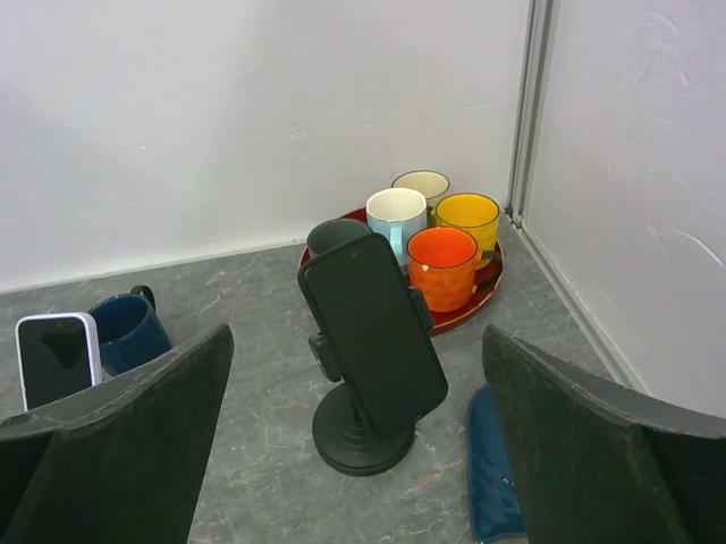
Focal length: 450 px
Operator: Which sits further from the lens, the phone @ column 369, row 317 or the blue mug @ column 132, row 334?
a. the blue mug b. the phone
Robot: a
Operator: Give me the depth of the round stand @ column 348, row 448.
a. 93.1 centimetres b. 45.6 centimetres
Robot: b
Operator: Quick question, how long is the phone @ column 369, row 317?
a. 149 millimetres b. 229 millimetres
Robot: a
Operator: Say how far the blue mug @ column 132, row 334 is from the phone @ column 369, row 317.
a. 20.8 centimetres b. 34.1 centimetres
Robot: b
